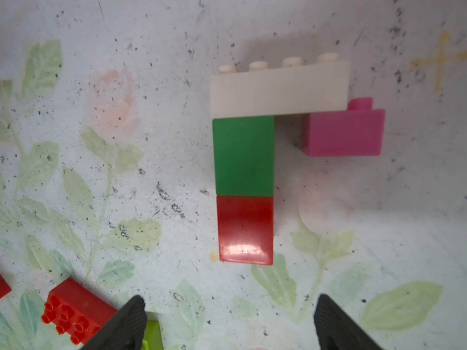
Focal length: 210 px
To avoid the pink brick at (340, 133), the gripper should sidestep left.
In the photo, the dark green brick at (242, 136) appears, relative to the pink brick at (340, 133), more to the left.
